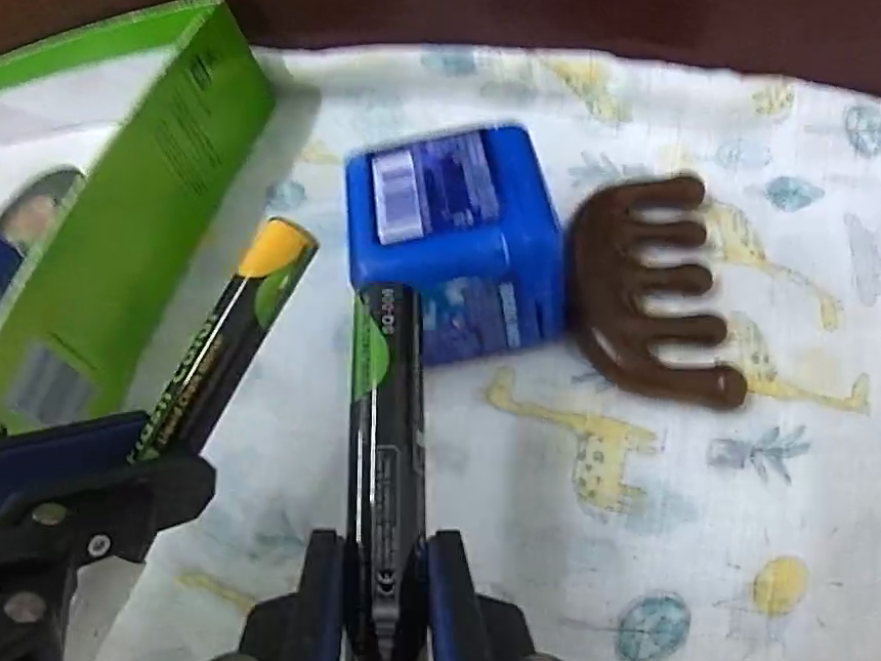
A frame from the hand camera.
Moving straight at a fixed speed, which of the brown comb at 603,296 or the black marker at 384,460 would take the camera more seconds to touch?
the brown comb
If the camera image were flipped horizontally, on which side of the black marker at 384,460 would the brown comb at 603,296 appear, right or left?
left
Suppose the giraffe-print cloth at 848,543 moved straight down the image without any sideways drift. Would it end up in the left half of the frame?
no
If depth is the z coordinate along the optical axis, pointing away from the lens, is the depth of the brown comb at 603,296 higher than that of the black marker at 384,460?
yes
Suppose the picture is shown in a mirror. Does the brown comb at 603,296 then appear on the right?
no
